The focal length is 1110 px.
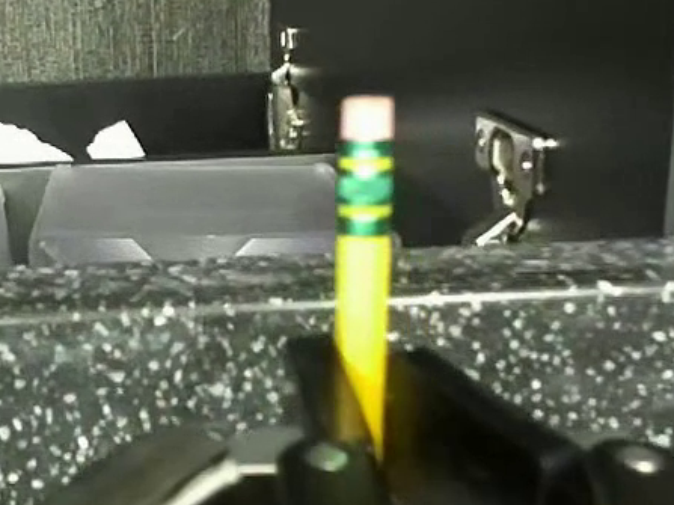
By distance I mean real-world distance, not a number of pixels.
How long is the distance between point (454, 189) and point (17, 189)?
24.8 centimetres

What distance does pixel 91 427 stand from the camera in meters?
0.219

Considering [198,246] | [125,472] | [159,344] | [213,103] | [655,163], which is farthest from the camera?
[213,103]

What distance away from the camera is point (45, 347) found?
213 mm

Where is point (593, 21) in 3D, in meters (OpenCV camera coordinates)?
(0.066, -0.060, 0.305)

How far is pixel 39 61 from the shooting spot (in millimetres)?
1014

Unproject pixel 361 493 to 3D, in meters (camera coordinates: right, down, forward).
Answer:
(0.002, 0.026, 0.118)

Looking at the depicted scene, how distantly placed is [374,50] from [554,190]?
0.250 metres

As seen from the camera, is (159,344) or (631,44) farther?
(631,44)

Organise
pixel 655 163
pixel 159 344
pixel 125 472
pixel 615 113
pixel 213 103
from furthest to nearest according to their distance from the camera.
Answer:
1. pixel 213 103
2. pixel 615 113
3. pixel 655 163
4. pixel 159 344
5. pixel 125 472

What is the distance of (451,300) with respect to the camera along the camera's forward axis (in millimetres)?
206

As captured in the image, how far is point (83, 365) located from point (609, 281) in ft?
0.333

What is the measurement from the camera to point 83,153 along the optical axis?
88.2 cm

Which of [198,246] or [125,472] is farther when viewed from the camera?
[198,246]

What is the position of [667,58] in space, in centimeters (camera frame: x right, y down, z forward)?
(7.3, -4.4, 26.5)

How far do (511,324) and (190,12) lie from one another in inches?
34.14

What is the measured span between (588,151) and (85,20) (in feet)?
2.577

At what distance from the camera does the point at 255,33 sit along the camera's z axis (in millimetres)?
1039

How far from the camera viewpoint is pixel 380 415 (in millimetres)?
163

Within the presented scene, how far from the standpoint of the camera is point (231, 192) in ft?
1.774

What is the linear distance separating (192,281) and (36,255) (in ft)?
0.855

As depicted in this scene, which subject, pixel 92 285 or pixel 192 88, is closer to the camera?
pixel 92 285

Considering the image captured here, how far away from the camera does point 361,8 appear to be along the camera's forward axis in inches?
23.47
